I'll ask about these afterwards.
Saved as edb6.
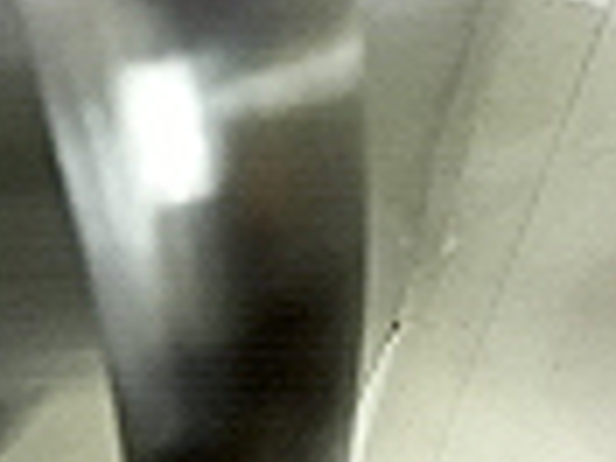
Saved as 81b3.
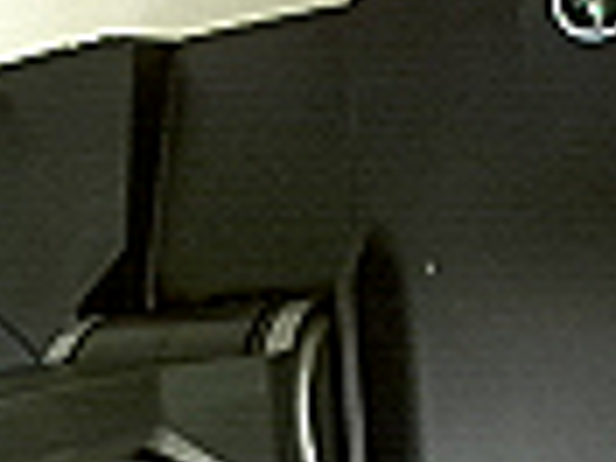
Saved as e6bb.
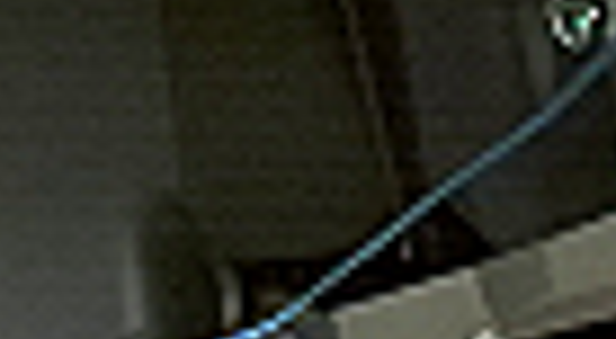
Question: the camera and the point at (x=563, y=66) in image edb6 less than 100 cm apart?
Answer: Yes.

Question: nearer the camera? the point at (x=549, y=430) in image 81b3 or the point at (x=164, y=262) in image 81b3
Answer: The point at (x=549, y=430) in image 81b3.

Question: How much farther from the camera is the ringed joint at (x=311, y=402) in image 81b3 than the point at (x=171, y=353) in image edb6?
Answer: 28.2 cm.

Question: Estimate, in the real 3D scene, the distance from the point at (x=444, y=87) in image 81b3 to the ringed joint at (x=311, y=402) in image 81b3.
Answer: Roughly 22.6 cm.

